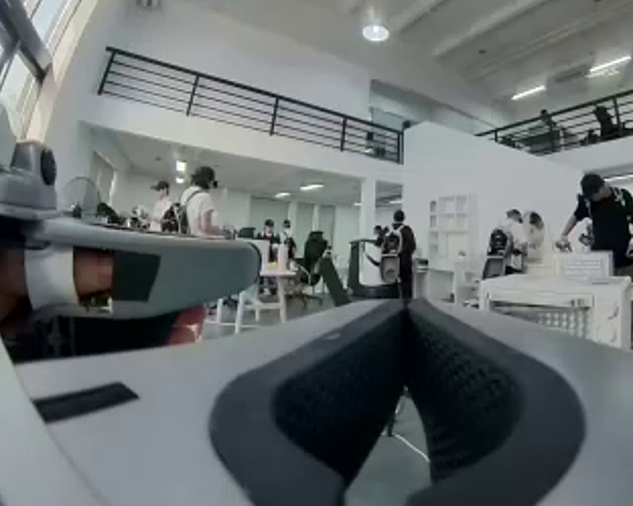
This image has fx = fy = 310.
1. The surface at x=374, y=198 farther than the surface at x=167, y=39 by in metres?
1.66
2. I'd like the distance from the camera to the surface at x=209, y=147. Give it in metres.
5.11
3. Give me the range from the camera to the surface at x=165, y=13. Give it in metres.
4.40
4. What's the distance between the surface at x=165, y=13 and the surface at x=374, y=198 in metres?
5.34
5. What depth does the camera see the surface at x=378, y=275 at in metres?
5.26
6. does the camera sit more than 10 meters from the surface at x=502, y=47
no
7. How far off is the surface at x=453, y=222 from whoever took this picture in metres?
4.95
8. In three-dimensional space, how far apart are the surface at x=209, y=147 and the surface at x=378, y=275 in metres?
3.55
